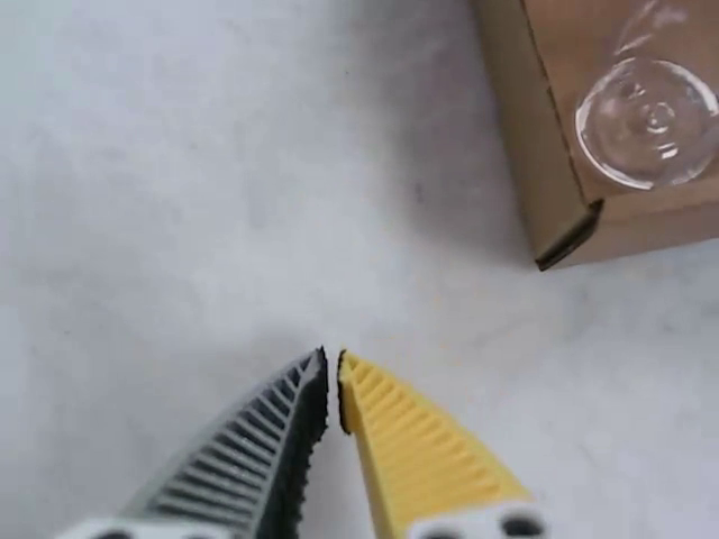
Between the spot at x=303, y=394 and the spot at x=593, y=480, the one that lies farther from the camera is the spot at x=593, y=480.
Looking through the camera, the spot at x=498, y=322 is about 165 millimetres away.
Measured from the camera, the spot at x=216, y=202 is 180 millimetres away.
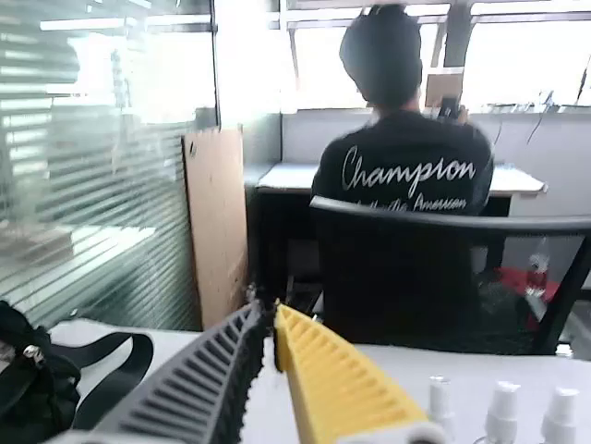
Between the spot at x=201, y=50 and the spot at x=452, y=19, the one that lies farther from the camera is the spot at x=452, y=19.
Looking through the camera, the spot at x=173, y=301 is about 1147 millimetres away.
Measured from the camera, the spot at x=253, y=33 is 1702 millimetres away.
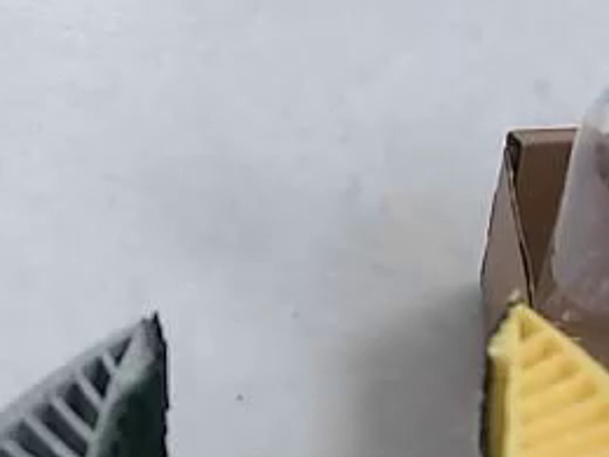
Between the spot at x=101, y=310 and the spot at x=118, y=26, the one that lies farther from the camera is the spot at x=118, y=26.
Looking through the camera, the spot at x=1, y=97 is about 310 millimetres away.
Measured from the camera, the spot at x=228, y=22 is 333 millimetres away.
